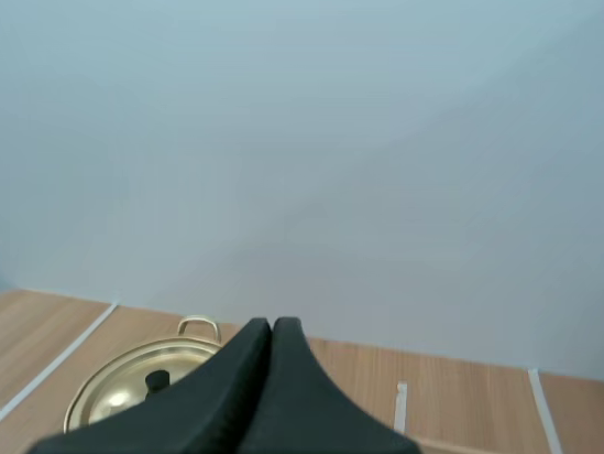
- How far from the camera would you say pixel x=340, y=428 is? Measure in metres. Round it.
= 0.06
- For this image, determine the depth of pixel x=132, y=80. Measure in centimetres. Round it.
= 50
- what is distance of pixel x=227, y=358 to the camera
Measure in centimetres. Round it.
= 9
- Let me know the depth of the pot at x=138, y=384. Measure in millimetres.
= 441
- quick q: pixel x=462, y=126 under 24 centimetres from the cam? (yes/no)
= No.
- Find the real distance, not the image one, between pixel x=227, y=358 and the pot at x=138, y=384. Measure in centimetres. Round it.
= 41
